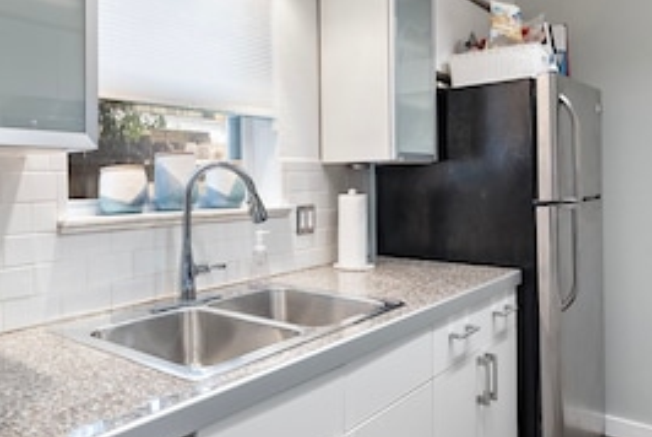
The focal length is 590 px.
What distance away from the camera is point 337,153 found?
2472mm

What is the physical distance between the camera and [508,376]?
2.45 meters

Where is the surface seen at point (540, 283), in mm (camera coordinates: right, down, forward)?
(786, 230, 2455)

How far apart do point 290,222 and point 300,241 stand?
0.11 metres

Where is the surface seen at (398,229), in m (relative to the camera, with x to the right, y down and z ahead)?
(0.30, 0.03, 2.79)

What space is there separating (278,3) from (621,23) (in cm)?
182

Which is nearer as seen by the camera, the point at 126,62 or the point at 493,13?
the point at 126,62

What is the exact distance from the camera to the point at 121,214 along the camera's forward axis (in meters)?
1.70

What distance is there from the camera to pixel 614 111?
10.3 ft

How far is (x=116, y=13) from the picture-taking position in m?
1.67

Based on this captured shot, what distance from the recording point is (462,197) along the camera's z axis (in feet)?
8.58

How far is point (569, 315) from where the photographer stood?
2.57 metres

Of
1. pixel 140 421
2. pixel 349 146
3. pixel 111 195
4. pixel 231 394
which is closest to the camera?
pixel 140 421

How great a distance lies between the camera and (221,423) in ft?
3.52

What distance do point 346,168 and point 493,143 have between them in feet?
2.04

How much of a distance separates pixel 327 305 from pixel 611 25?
2225 mm

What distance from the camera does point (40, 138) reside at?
1.08 m

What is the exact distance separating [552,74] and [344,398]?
162 cm

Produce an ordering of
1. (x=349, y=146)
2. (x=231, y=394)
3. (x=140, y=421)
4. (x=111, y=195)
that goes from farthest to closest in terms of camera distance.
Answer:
(x=349, y=146) → (x=111, y=195) → (x=231, y=394) → (x=140, y=421)

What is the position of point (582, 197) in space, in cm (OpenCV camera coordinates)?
(105, -11, 271)

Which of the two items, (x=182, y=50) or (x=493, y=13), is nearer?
(x=182, y=50)

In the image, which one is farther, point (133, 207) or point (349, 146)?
point (349, 146)

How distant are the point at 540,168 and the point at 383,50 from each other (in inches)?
29.5
